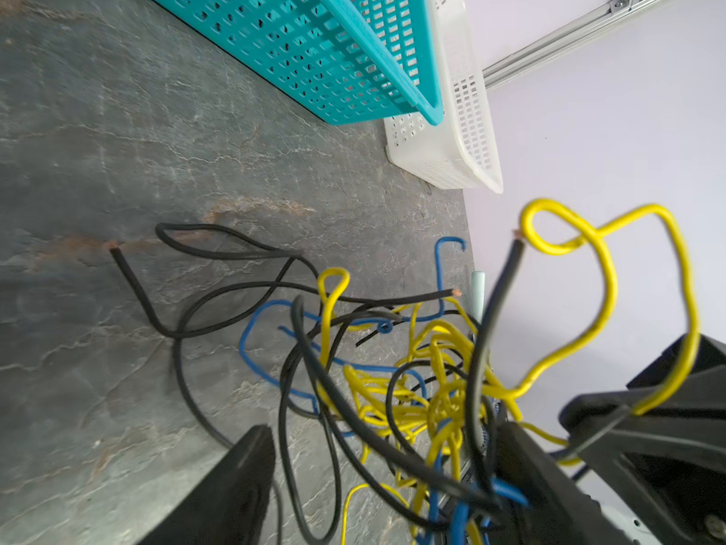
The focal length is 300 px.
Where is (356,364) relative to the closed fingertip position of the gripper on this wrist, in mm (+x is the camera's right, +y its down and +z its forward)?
(-9, 28, 187)

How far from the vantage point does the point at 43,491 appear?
0.405 ft

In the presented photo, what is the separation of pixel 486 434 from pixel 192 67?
0.818 ft

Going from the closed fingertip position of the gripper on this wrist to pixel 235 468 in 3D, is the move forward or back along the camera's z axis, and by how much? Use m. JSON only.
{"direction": "back", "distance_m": 0.019}

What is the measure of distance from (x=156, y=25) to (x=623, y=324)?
787mm

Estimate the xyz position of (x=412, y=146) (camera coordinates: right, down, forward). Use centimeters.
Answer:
(6.2, -14.4, 36.9)

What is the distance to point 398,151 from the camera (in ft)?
1.275

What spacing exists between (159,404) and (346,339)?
15.0cm

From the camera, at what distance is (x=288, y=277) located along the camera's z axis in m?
0.237

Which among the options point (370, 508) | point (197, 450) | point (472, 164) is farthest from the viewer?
point (472, 164)

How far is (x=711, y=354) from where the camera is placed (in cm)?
13.4

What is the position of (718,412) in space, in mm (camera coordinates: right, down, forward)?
(130, 48, 105)

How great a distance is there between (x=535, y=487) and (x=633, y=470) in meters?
0.083

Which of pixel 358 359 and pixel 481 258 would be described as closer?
pixel 358 359

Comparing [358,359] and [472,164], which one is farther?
[472,164]

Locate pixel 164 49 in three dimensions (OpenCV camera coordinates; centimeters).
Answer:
(-11.9, -12.6, 18.9)

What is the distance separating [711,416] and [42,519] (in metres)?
0.250

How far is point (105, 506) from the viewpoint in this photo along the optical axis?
136 millimetres

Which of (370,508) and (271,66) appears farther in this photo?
(370,508)

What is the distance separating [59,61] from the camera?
0.487ft

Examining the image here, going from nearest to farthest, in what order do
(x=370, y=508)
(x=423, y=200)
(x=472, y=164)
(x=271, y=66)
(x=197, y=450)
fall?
(x=197, y=450) < (x=271, y=66) < (x=370, y=508) < (x=472, y=164) < (x=423, y=200)

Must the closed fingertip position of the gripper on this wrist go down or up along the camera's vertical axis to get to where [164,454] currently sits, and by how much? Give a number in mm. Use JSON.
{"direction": "down", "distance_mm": 33}

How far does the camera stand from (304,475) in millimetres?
218

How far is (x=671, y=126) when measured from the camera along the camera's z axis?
550 mm

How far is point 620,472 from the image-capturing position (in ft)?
0.364

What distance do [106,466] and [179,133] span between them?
6.40 inches

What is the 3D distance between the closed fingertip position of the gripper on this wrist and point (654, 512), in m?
0.115
